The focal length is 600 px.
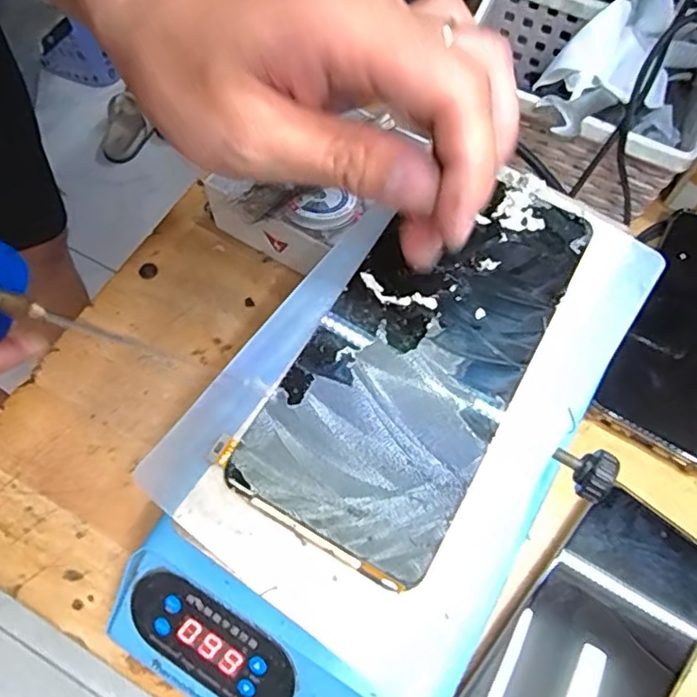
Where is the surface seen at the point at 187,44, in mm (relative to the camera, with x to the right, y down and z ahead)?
(-50, -95, 188)

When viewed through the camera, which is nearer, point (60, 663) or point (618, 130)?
point (618, 130)

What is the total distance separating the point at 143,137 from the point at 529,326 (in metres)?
1.27

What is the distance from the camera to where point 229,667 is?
23.8 cm

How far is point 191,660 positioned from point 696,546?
0.25m

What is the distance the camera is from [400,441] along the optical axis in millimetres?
199

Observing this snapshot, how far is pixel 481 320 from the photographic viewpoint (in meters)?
0.22

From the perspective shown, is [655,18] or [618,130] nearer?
[618,130]

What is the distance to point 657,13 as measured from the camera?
15.29 inches

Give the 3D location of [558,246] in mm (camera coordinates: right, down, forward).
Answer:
(82, -40, 235)

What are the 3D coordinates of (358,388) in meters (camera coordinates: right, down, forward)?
(0.003, 0.014, 0.207)

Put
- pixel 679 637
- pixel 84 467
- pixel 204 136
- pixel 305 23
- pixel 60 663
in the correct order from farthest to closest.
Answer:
pixel 60 663 → pixel 84 467 → pixel 679 637 → pixel 204 136 → pixel 305 23

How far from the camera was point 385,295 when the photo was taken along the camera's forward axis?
222 millimetres

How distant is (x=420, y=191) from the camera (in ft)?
0.62

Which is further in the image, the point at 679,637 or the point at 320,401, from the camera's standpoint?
the point at 679,637

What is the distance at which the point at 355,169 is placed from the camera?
19.2 centimetres

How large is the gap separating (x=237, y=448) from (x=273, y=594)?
0.05 m

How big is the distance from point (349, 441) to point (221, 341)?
0.19 meters

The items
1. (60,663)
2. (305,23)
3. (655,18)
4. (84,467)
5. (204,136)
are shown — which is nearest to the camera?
(305,23)

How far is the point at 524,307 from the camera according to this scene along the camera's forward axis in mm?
222

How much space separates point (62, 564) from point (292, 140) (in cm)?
24.8

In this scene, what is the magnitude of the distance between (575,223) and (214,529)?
17.8cm

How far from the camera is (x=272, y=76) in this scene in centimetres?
18.4
